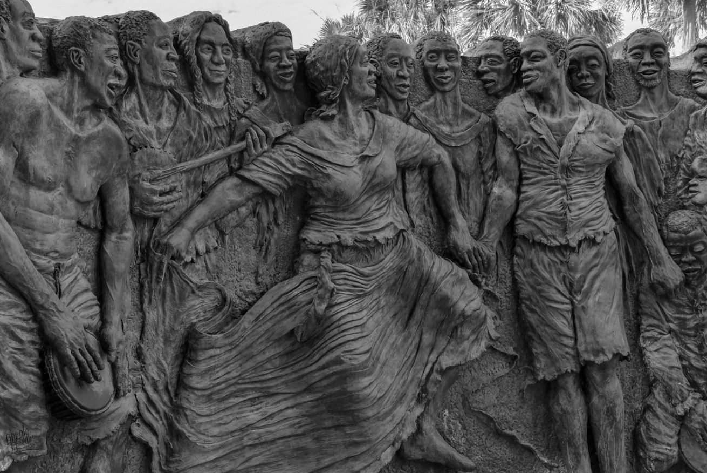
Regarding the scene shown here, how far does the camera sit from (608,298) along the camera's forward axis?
16.7ft

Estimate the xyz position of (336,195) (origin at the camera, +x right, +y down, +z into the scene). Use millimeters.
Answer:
(-79, -199, 4536)

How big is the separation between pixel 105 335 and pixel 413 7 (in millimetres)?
21314

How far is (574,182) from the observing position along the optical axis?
200 inches

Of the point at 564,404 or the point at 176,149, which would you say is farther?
the point at 564,404

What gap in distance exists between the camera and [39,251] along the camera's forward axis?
3.75 meters

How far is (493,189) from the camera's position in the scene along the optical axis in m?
5.10

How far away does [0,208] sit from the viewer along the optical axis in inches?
144

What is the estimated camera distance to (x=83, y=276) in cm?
391

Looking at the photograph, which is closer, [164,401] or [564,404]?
[164,401]

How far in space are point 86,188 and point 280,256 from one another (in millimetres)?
1072

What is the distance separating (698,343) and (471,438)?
1494mm

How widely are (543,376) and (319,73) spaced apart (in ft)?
6.64

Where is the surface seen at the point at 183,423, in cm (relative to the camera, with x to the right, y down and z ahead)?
(-77, 84, 426)

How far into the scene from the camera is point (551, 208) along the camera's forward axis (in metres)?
5.05

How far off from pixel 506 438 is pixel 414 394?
713mm

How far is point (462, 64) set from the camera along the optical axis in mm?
5266

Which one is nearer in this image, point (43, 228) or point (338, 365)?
point (43, 228)

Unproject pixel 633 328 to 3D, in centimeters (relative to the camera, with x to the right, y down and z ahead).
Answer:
(164, 54, 542)

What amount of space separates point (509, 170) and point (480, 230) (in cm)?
37

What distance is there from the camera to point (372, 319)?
459 centimetres
